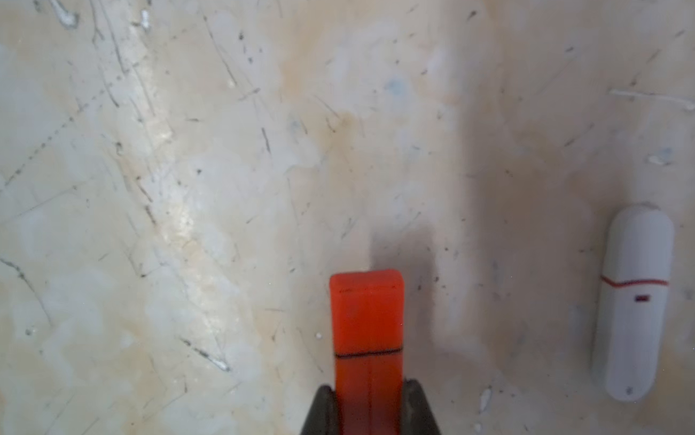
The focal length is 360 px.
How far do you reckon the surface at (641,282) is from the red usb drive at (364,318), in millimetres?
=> 91 mm
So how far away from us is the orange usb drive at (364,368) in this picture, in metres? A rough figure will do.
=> 0.09 m
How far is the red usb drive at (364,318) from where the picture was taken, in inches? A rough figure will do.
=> 3 in
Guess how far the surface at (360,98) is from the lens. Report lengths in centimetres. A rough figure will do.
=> 10 cm
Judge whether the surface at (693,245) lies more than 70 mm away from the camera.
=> yes
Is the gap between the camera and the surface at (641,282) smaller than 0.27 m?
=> yes
